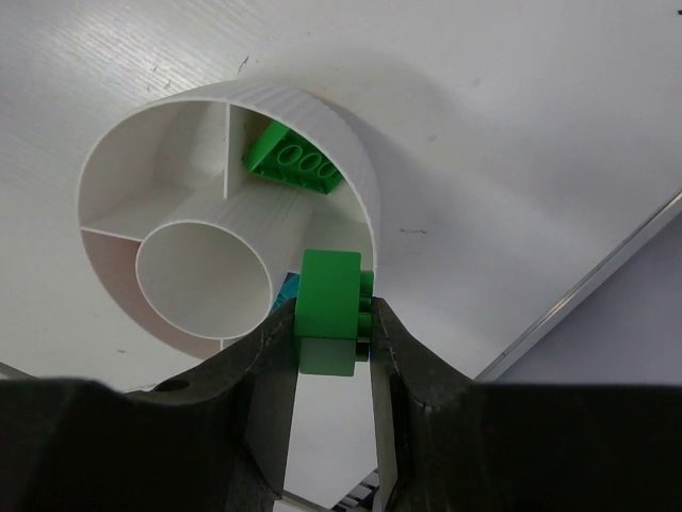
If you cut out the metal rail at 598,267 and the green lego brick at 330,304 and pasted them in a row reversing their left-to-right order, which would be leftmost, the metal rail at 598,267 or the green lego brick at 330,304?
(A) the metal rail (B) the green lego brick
A

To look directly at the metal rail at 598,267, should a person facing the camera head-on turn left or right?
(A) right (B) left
B

